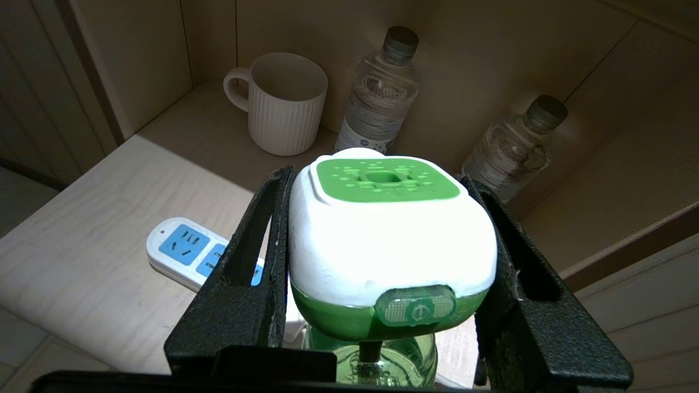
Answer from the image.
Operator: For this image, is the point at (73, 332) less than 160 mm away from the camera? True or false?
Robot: False
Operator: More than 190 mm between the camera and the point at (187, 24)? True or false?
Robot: True
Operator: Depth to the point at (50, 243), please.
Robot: 336 mm
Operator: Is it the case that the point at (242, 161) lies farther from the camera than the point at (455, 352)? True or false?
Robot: True
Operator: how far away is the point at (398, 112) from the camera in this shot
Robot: 376 mm
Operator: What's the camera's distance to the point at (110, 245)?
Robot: 347 mm
